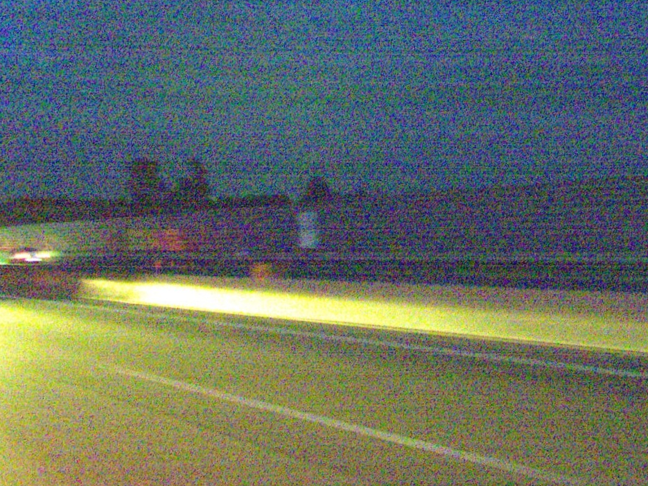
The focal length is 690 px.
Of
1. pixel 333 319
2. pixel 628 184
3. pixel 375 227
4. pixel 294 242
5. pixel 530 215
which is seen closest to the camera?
pixel 333 319

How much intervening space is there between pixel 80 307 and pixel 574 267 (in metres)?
19.5

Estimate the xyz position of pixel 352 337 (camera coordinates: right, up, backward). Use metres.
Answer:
(0.51, -1.58, -11.93)

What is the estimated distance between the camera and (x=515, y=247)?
33.3 m

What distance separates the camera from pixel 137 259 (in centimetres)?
6687

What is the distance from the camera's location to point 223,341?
1222 centimetres

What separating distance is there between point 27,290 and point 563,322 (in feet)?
74.8

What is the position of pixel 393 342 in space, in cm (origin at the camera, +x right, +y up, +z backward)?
(113, -157, -1113)

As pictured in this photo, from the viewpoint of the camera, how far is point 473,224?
35414mm

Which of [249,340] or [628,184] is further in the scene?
[628,184]

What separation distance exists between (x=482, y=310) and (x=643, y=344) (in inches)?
111

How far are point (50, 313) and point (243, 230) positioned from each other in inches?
1325

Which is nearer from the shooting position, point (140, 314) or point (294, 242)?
point (140, 314)

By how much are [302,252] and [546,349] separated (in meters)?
37.8

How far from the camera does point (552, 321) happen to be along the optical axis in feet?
31.9

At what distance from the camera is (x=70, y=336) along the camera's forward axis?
1355cm

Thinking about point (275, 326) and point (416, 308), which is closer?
point (416, 308)

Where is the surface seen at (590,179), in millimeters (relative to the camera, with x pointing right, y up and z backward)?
(12024, 2815, -29793)

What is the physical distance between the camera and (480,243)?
3492 centimetres

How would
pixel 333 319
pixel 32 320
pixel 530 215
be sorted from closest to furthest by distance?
pixel 333 319, pixel 32 320, pixel 530 215

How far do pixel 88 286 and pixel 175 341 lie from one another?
12073mm

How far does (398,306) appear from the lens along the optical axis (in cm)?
1233

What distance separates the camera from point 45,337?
1380cm
